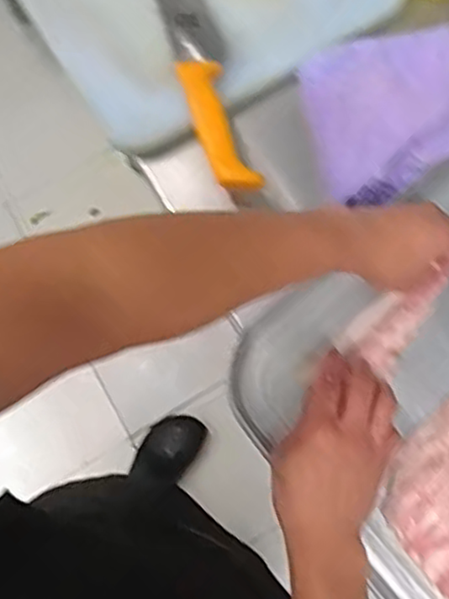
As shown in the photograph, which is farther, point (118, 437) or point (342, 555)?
point (118, 437)

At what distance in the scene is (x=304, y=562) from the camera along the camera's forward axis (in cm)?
46.1

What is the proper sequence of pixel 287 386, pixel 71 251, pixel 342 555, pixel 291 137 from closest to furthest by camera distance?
pixel 71 251 < pixel 342 555 < pixel 287 386 < pixel 291 137

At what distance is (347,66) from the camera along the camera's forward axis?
63.2cm

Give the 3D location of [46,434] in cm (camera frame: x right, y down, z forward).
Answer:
(-35.5, 26.8, 140.5)

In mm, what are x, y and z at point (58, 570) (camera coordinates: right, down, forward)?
(-80, 130, 343)

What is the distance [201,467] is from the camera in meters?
1.335

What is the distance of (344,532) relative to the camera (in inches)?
18.53

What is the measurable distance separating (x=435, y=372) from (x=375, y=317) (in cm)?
6.9

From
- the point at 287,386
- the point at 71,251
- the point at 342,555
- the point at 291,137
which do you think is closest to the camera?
the point at 71,251

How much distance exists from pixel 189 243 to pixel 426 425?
292 millimetres

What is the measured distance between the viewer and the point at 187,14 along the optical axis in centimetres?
63.9

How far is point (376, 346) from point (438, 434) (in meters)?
0.088

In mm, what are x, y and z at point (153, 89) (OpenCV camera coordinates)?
(-69, -206, 652)

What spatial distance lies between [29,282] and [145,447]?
3.557 ft

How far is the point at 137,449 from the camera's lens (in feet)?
4.595

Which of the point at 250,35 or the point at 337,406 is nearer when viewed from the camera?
the point at 337,406

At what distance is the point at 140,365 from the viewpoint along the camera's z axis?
1.434 metres

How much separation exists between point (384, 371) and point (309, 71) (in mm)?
290

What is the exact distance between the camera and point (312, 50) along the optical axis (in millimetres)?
628

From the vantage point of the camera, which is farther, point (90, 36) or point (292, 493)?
point (90, 36)

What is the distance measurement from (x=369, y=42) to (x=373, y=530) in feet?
1.468

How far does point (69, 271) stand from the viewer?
1.110ft
